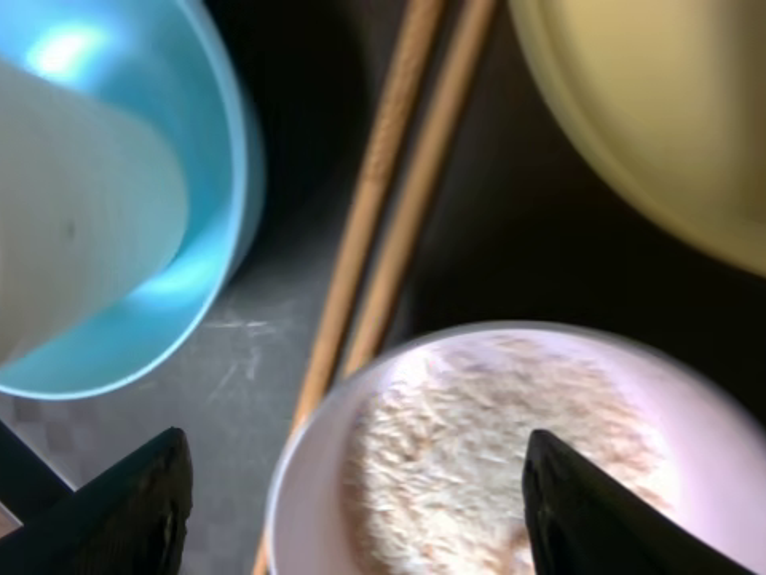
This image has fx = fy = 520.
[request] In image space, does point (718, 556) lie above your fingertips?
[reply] No.
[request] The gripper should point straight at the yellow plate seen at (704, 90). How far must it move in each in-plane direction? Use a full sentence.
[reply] You point straight at the yellow plate after moving 94 mm right and 62 mm up.
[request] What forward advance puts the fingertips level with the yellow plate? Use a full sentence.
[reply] Measured along the approach axis, the fingertips are short of the yellow plate by 75 mm.
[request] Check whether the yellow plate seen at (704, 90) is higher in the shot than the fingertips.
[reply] Yes.
